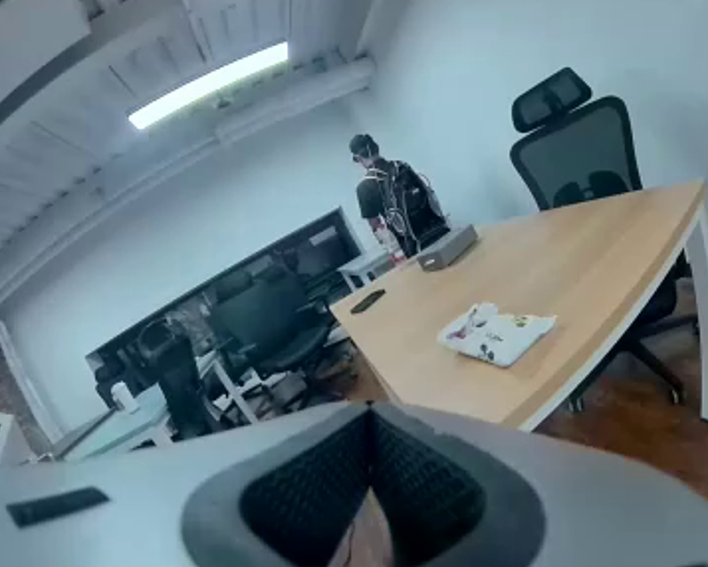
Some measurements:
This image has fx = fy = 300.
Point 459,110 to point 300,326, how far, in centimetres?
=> 214.7 cm
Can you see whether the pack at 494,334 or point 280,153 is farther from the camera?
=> Point 280,153
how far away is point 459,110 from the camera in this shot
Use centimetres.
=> 200.2 cm
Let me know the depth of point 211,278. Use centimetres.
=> 324.6 cm
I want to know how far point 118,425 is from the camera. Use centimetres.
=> 141.4 cm
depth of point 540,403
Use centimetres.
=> 31.1 cm
